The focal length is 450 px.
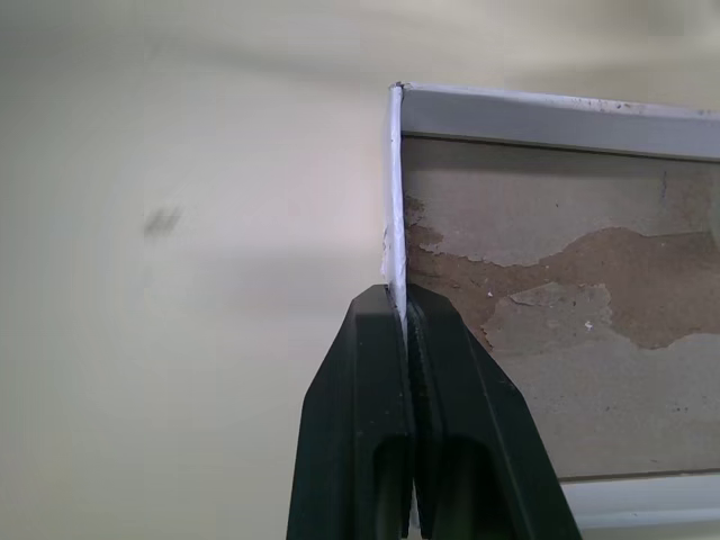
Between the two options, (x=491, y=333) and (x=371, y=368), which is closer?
(x=371, y=368)

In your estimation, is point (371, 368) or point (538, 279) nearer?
point (371, 368)

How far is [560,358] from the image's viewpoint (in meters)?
0.11

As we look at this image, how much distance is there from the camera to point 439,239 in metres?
0.11

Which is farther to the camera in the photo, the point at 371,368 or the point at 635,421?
the point at 635,421

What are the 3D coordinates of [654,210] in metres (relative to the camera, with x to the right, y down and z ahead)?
(0.086, -0.017, 0.125)

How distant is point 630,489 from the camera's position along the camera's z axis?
108 millimetres

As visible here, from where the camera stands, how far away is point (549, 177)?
120 millimetres

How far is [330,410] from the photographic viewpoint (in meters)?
0.06

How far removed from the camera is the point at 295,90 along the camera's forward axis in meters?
0.14

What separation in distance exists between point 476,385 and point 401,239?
35mm

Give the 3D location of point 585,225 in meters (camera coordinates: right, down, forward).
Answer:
(0.063, -0.012, 0.120)

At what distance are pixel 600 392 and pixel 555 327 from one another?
0.066 ft

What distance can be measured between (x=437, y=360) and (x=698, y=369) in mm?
98

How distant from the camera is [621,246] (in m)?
0.12

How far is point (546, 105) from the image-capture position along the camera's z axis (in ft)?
0.34

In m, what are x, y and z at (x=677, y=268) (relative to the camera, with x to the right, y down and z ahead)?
(0.092, 0.000, 0.124)

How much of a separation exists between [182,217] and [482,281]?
81 millimetres

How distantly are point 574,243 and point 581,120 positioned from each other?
0.103 ft

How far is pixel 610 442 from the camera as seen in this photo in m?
0.11
